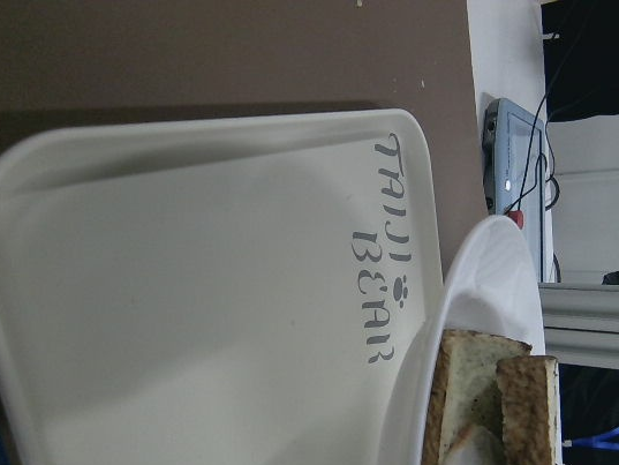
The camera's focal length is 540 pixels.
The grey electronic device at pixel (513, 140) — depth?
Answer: It's about 788 mm away.
